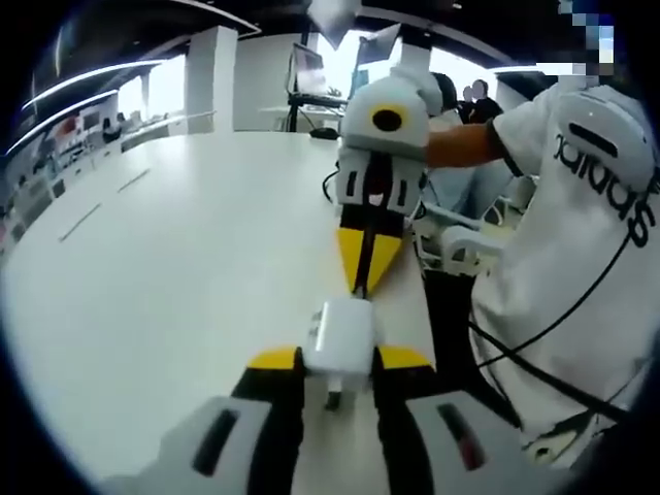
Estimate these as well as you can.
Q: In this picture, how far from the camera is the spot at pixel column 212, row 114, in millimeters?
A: It's 3138 millimeters away.
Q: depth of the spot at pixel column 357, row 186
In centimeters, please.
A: 18.0 centimeters.
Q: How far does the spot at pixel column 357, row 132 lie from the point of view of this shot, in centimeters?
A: About 16.2 centimeters from the camera.
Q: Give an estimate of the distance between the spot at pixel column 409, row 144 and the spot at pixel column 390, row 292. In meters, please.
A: Approximately 0.126 meters.
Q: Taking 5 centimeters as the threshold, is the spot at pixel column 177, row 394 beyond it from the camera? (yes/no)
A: Yes.
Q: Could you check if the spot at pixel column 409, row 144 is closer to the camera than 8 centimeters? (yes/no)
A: No.
